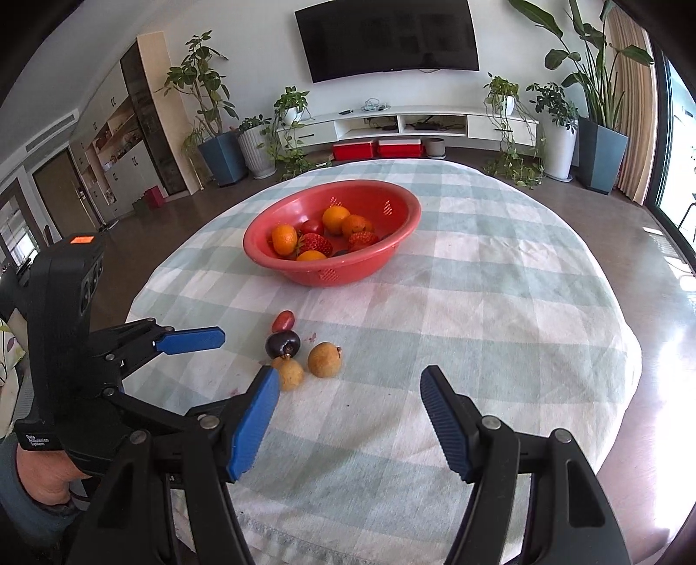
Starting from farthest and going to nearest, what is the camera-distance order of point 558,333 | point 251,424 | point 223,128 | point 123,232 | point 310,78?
point 123,232 → point 223,128 → point 310,78 → point 558,333 → point 251,424

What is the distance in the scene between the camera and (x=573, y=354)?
0.164m

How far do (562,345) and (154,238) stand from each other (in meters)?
2.791

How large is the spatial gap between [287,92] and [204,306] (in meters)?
2.259

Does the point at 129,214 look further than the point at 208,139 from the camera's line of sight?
Yes

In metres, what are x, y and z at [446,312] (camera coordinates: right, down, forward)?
(0.087, 0.010, 0.228)

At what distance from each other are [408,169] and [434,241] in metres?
0.270

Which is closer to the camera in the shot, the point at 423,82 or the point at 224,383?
the point at 224,383

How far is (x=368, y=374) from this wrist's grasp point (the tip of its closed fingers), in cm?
7.8

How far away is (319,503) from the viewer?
0.444 feet

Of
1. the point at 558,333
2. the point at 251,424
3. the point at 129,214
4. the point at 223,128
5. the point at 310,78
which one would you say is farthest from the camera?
the point at 129,214

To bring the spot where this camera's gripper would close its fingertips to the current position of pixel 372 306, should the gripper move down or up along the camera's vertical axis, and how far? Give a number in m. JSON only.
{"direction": "up", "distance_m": 0.032}

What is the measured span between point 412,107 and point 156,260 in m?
2.292

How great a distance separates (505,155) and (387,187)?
5.772ft

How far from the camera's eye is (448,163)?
493mm

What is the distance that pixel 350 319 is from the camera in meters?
0.244

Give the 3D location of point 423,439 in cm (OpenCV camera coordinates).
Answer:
(5.1, 9.2, 15.8)

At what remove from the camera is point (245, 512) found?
0.131m

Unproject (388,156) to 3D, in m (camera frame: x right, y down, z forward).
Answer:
(0.317, -1.171, 1.905)

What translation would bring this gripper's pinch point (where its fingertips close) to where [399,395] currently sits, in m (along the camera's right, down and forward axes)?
(0.036, 0.032, 0.057)

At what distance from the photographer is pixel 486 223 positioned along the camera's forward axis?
0.314 meters

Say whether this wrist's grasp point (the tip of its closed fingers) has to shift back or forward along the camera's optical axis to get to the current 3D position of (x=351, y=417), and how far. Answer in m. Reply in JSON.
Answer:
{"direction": "forward", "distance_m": 0.051}

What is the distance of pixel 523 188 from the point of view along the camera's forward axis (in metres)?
1.322

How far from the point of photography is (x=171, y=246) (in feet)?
5.665

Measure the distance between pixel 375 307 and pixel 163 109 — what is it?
11.034 feet

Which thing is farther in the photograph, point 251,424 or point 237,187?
point 237,187

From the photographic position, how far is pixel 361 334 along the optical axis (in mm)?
231
